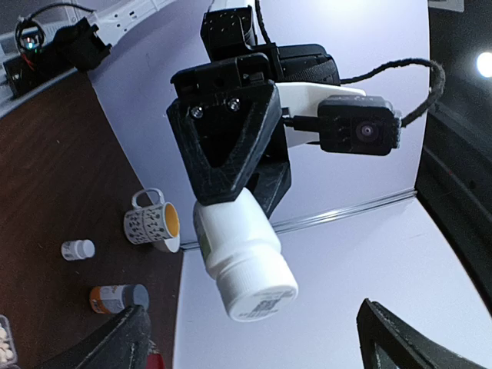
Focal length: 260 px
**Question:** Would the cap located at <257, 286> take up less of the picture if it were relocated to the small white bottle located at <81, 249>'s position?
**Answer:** yes

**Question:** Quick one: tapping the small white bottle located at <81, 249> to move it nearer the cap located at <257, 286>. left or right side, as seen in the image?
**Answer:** left

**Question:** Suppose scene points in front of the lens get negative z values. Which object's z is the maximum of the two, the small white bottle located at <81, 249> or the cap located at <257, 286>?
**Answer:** the cap

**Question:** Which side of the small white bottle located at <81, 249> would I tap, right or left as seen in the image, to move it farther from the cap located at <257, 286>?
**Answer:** right

